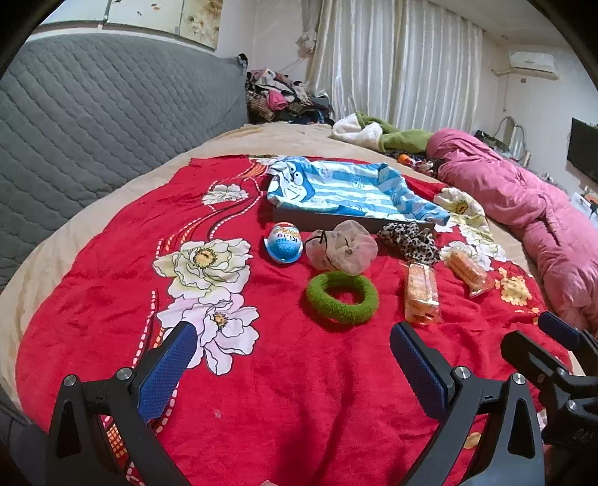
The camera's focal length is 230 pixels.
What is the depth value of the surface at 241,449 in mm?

About 120 millimetres.

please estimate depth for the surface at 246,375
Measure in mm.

About 172 millimetres.

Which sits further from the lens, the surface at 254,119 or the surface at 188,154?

The surface at 254,119.

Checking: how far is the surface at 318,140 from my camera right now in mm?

About 1068 millimetres.

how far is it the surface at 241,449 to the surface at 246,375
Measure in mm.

About 66 millimetres.

